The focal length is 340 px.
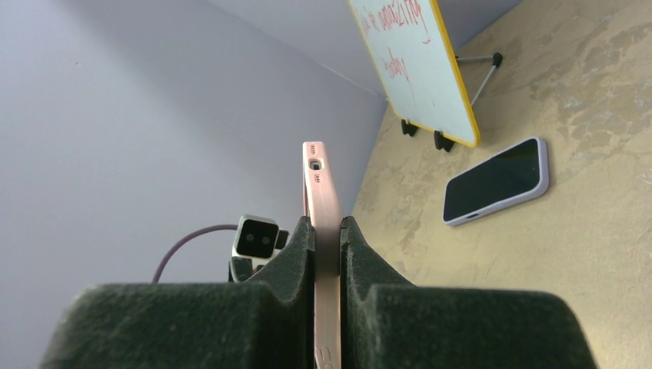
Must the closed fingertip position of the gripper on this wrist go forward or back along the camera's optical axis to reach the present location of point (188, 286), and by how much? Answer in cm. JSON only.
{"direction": "back", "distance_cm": 11.5}

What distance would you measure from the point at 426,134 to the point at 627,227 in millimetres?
401

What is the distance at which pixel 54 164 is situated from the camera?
0.661 metres

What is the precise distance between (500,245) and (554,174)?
9.4cm

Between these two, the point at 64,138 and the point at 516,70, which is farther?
the point at 64,138

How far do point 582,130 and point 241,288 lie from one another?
40.0cm

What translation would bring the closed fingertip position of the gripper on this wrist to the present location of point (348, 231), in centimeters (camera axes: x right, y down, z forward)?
(0.8, 0.0, -2.9)

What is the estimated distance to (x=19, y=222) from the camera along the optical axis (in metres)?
0.629

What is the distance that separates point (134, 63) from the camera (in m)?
0.737

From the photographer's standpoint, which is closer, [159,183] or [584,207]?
[584,207]

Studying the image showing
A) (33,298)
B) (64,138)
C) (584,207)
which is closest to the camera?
(584,207)

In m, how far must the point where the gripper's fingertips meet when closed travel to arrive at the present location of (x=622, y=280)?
0.249

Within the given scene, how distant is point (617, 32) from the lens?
34.0 cm

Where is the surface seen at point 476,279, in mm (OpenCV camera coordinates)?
(165, 103, 382)

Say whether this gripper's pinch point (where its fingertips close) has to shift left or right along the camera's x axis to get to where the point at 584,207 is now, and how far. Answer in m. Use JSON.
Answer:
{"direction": "right", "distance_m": 0.230}

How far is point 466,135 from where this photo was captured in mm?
442

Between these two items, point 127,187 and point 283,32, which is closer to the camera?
point 127,187

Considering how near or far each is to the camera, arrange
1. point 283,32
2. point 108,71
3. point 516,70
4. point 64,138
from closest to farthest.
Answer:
point 516,70 → point 64,138 → point 108,71 → point 283,32

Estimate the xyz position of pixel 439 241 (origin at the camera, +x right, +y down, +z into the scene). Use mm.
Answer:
(151, 72, 471)

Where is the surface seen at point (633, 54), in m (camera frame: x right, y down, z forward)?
(0.287, -0.130, 0.315)

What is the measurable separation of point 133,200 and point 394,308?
0.790m

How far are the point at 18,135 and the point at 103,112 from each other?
0.152m

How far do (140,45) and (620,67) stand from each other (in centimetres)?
85.8

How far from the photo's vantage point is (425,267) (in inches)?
18.77

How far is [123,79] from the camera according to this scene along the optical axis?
0.725 m

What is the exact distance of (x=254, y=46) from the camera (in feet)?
2.754

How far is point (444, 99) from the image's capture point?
0.453 m
